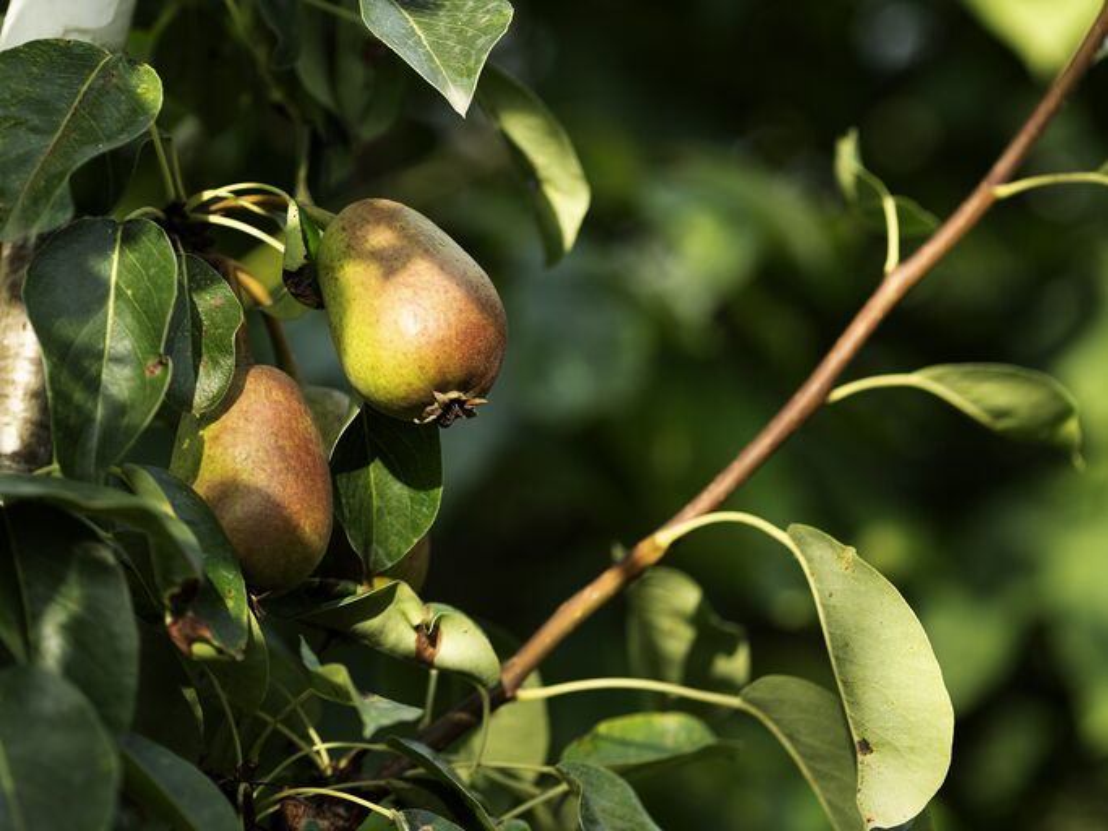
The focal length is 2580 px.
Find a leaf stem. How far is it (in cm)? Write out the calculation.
Location: (534, 802)
Edge pixels: (497, 822), (568, 786)
Size in the image = sqrt((568 - 497)**2 + (822 - 786)**2) = 80 px
True size ~ 2.6 cm
Distance = focal length * true size / size in the image = 2580 * 2.6 / 80 = 83.8 cm
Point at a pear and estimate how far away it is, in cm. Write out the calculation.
Location: (409, 314)
Edge pixels: (349, 205), (466, 416)
Size in the image = sqrt((466 - 349)**2 + (416 - 205)**2) = 241 px
True size ~ 7.0 cm
Distance = focal length * true size / size in the image = 2580 * 7.0 / 241 = 74.9 cm
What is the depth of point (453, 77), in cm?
73.0
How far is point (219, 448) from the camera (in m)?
0.740
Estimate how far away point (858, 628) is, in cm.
77.7
